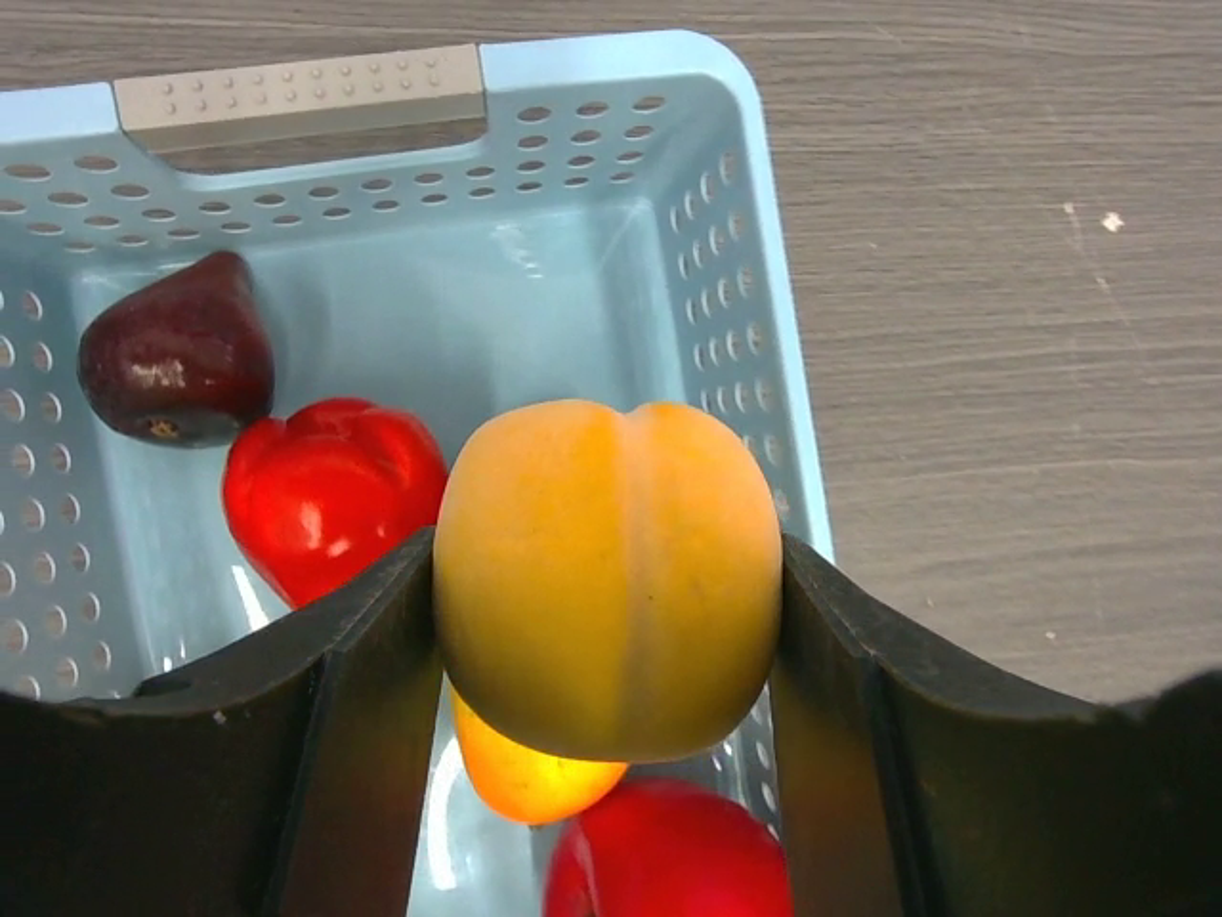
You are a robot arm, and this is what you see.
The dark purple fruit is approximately 0.05 m in width.
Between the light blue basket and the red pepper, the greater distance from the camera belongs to the light blue basket.
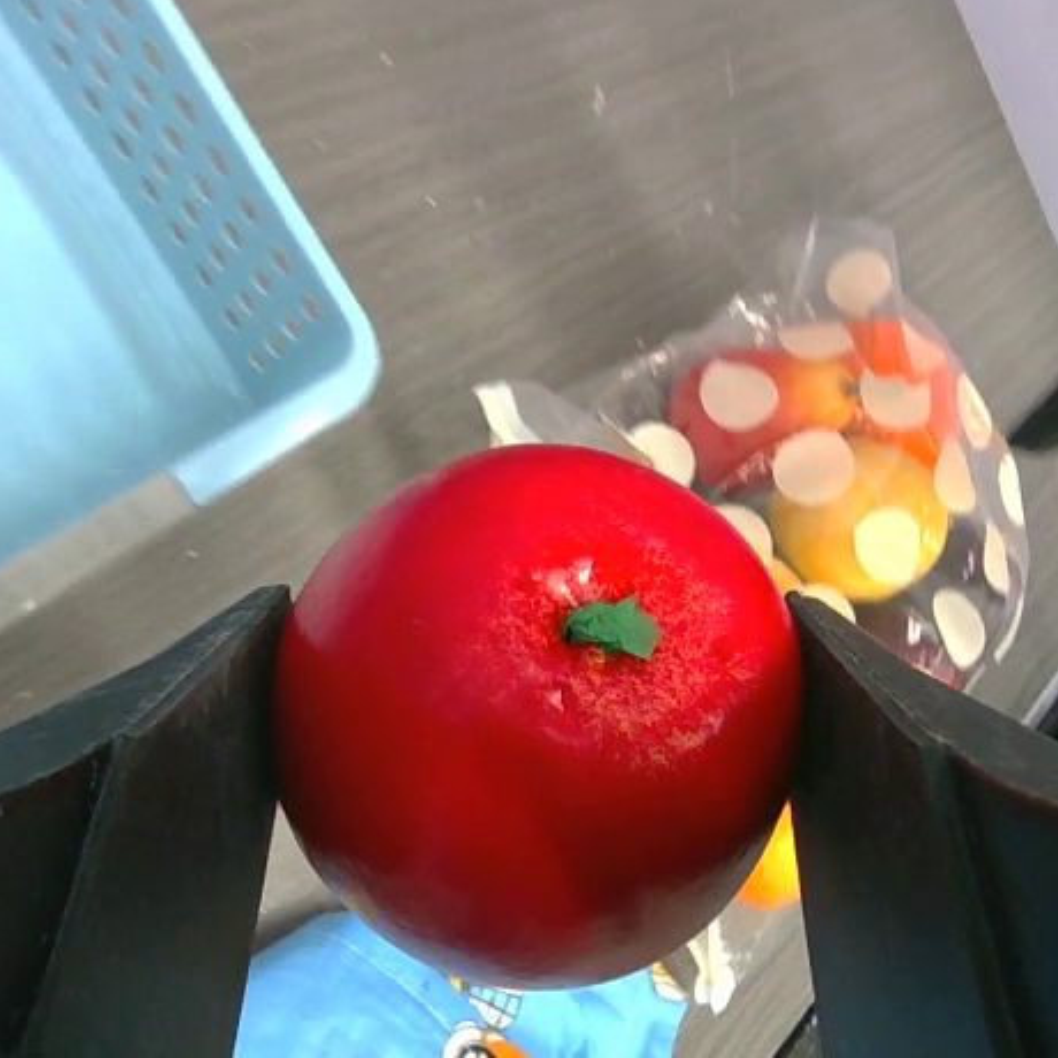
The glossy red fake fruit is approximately 0.07 m in width.
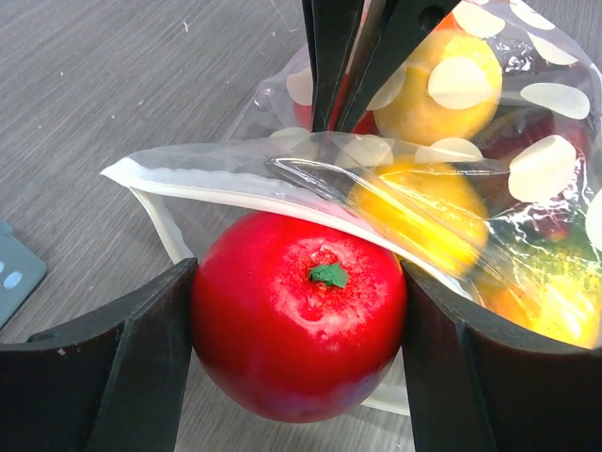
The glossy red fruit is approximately 0.07 m in width.
